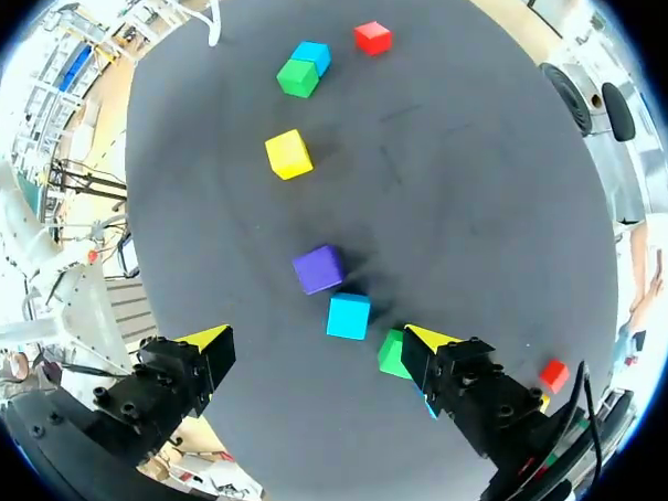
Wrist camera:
Estimate the distance from the camera to the point at (145, 320). (in mm) No need to be exact. Reply in plain English.
About 432 mm.
Range to the point at (430, 243) in mm? No need to be exact. Reply in plain English.
Close to 195 mm.
Could you work out the distance between the point at (412, 185) and the point at (145, 320) in mm? No need to be exact. Reply in plain English.
They're about 646 mm apart.
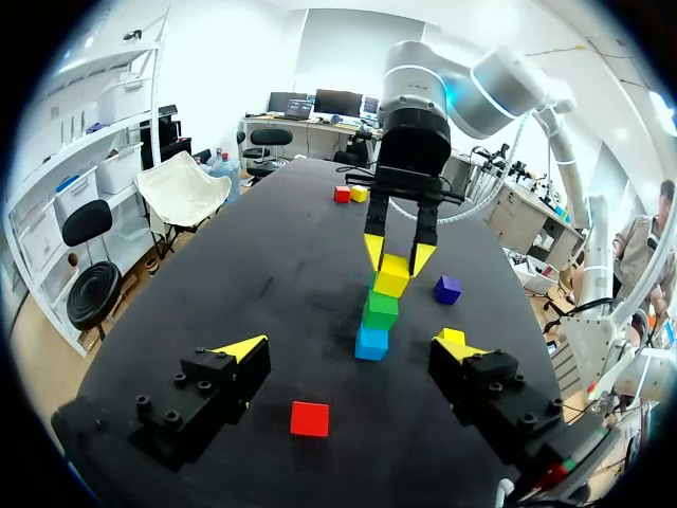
Estimate the distance from the camera to the point at (538, 270). (in mm) No need to be exact. Reply in plain English.
About 1648 mm.
Range to the point at (174, 354) in mm? No need to be exact. Reply in plain English.
Close to 179 mm.
Could you work out the distance between the point at (538, 270) and the point at (299, 92) in mm? No need to be exact. Reply in plain English.
They're about 3866 mm apart.
